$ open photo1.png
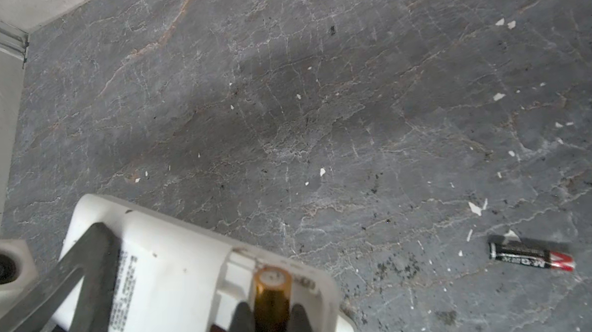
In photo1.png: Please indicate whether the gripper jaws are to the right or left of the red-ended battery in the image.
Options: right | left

left

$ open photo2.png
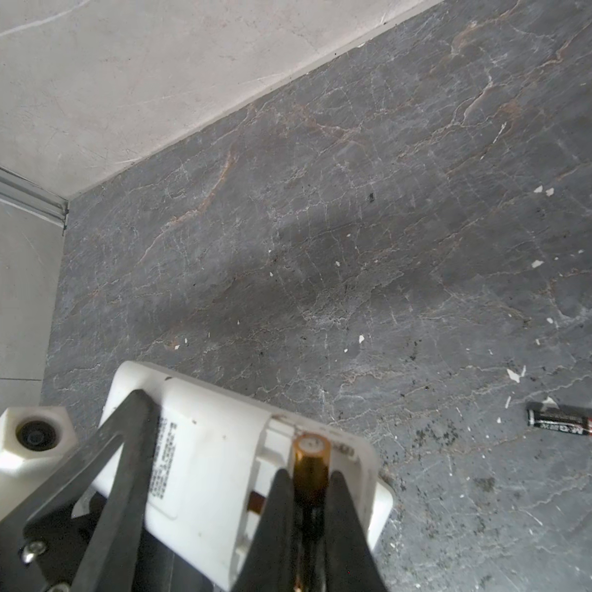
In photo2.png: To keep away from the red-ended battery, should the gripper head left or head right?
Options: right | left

left

